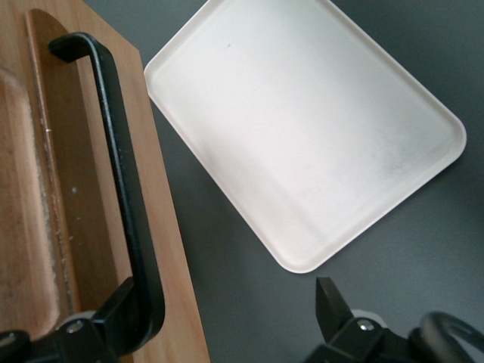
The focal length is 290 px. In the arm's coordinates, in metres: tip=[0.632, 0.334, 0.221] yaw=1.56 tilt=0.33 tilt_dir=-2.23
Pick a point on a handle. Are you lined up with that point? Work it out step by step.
Handle: at (122, 190)
Spot straight below the gripper: (286, 233)
Error right in the picture ≈ -0.044 m
Error up in the picture ≈ 0.050 m
Picture right, in the arm's axes = (cos(yaw), sin(yaw)) = (cos(1.56), sin(1.56)) = (0.011, 1.000)
Picture up, in the arm's axes = (-sin(yaw), cos(yaw)) = (-1.000, 0.011)
Move = error right × picture right + error up × picture up = -0.044 × (0.011, 1.000) + 0.050 × (-1.000, 0.011) = (-0.050, -0.043) m
New position = tip + move = (0.632, 0.334) + (-0.050, -0.043) = (0.582, 0.291) m
Distance to move = √((-0.050)² + (-0.043)²) = 0.066 m
Lined up (within 0.02 m)? 0.066 ≥ 0.02, so no
